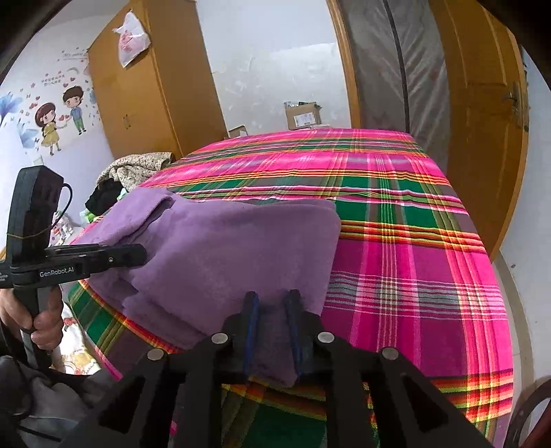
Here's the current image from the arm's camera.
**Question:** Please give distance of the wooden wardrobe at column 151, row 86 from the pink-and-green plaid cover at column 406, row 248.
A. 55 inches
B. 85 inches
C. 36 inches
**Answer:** A.

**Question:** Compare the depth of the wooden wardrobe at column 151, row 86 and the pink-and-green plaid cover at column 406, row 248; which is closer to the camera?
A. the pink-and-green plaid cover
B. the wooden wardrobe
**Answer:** A.

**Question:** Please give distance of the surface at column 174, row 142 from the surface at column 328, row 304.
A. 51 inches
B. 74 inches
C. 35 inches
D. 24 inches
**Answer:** A.

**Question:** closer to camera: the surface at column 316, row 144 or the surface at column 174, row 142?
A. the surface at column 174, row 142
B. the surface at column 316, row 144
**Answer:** B.

